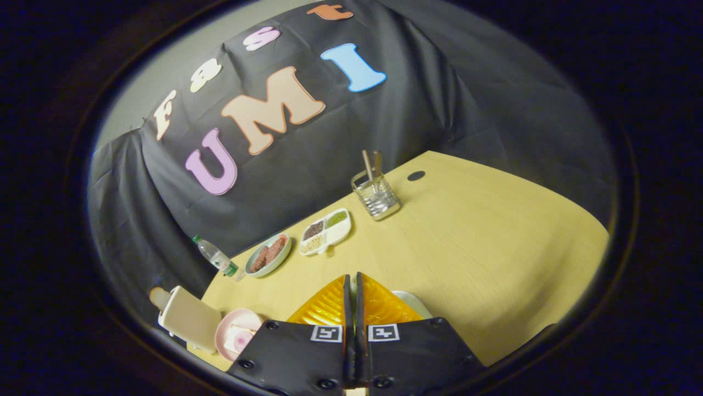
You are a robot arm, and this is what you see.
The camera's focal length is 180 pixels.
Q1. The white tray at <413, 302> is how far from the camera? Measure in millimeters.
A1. It's roughly 180 mm from the lens.

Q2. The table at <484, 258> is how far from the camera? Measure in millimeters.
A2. It's roughly 187 mm from the lens.

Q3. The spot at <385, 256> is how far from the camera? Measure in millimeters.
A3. It's roughly 304 mm from the lens.

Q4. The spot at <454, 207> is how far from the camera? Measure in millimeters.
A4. It's roughly 311 mm from the lens.

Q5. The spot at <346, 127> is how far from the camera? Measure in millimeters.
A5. It's roughly 652 mm from the lens.

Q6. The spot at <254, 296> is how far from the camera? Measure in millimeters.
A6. It's roughly 372 mm from the lens.

